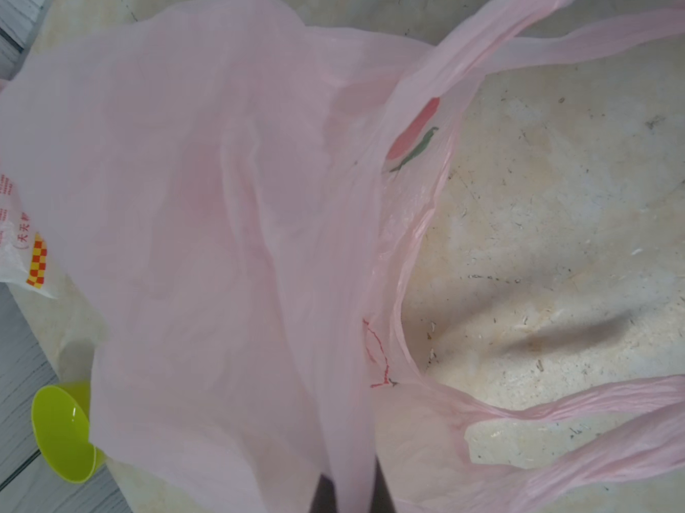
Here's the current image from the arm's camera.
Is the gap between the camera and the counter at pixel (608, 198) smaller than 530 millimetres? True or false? True.
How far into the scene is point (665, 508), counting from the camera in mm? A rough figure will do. 233
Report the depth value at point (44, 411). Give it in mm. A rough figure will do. 421
